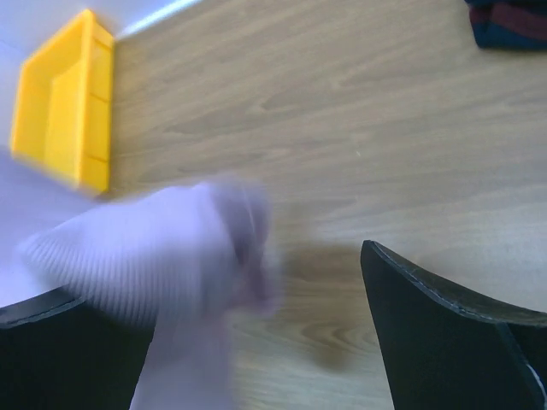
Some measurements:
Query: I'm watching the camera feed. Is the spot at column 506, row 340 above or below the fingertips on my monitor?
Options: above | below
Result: below
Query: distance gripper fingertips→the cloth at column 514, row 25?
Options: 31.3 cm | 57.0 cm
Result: 31.3 cm
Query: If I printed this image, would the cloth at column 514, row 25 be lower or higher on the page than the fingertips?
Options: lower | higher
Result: higher
